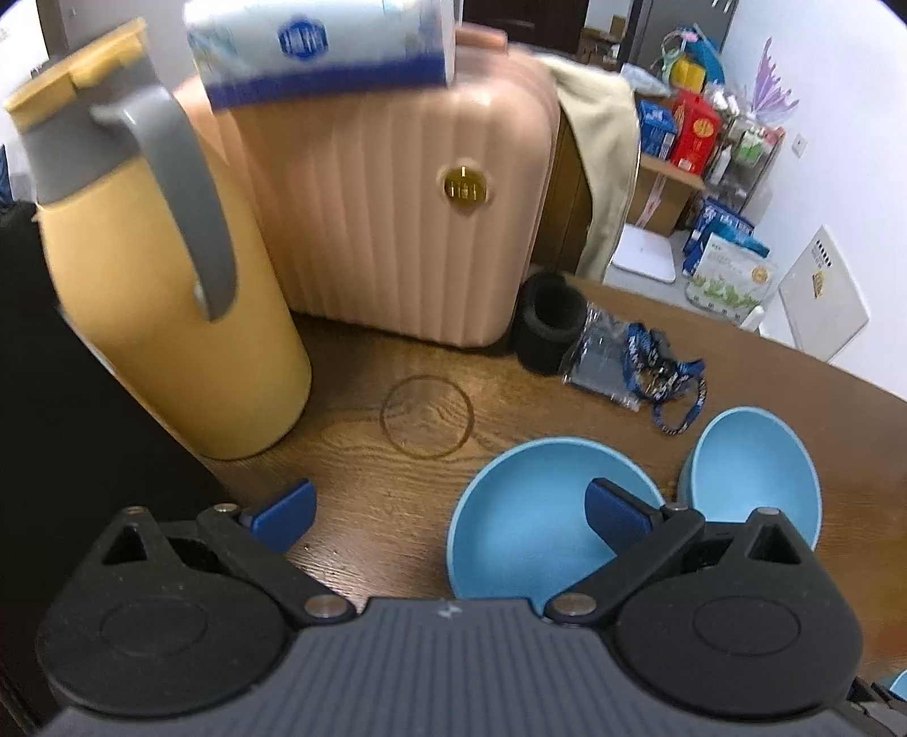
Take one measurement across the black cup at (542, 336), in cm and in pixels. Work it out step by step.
Actual size ≈ 8.9 cm
Edge pixels: (532, 372), (562, 274)
Apparent size = √((562 − 532)² + (372 − 274)²) = 102 px
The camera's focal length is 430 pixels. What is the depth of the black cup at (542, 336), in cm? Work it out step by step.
Distance = focal length × actual size / apparent size = 430 × 8.9 / 102 = 37.5 cm
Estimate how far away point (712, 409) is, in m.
0.37
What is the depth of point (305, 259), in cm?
30.7
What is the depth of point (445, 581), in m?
0.28
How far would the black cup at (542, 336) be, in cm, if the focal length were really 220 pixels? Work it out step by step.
Distance = focal length × actual size / apparent size = 220 × 8.9 / 102 = 19.2 cm
